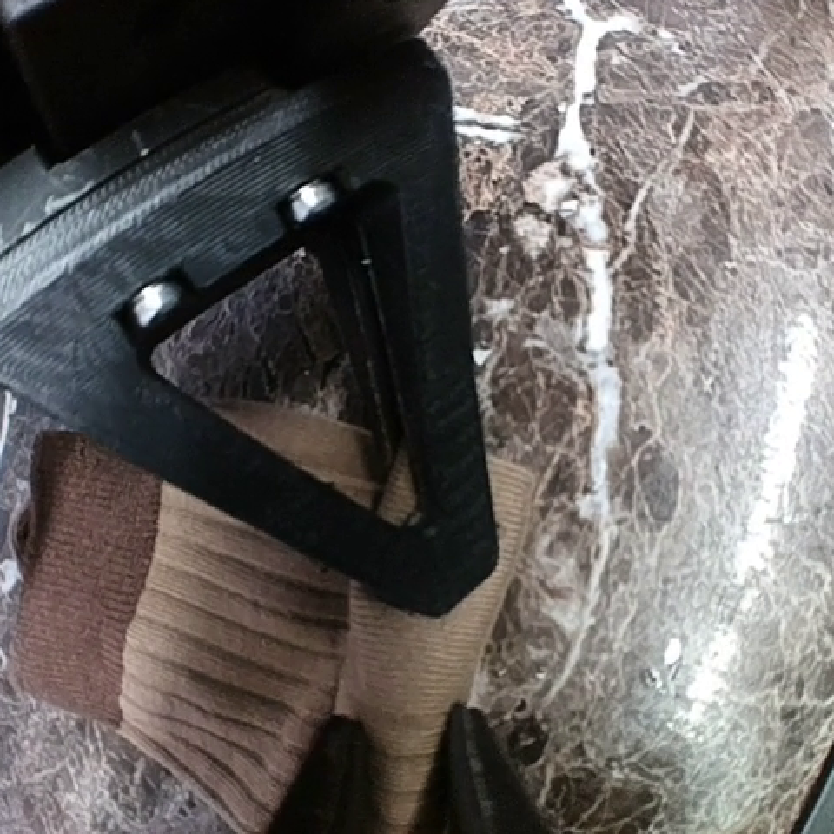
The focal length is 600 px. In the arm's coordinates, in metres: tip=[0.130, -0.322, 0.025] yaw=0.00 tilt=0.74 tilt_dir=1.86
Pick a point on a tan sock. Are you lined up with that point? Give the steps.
Tan sock: at (233, 643)
Spot straight below the gripper: (426, 715)
Gap right in the picture ≈ -0.038 m
Gap up in the picture ≈ 0.014 m
Picture right, in the arm's axes = (cos(yaw), sin(yaw)) = (cos(0.00), sin(0.00)) = (1.000, 0.000)
Picture up, in the arm's axes = (-sin(yaw), cos(yaw)) = (0.000, 1.000)
Move = gap right × picture right + gap up × picture up = -0.038 × (1.000, 0.000) + 0.014 × (0.000, 1.000) = (-0.038, 0.014) m
Target = tip + move = (0.130, -0.322) + (-0.038, 0.014) = (0.092, -0.308) m
Length of the move = √((-0.038)² + 0.014²) = 0.040 m
Lined up (within 0.02 m)? 0.040 ≥ 0.02, so no
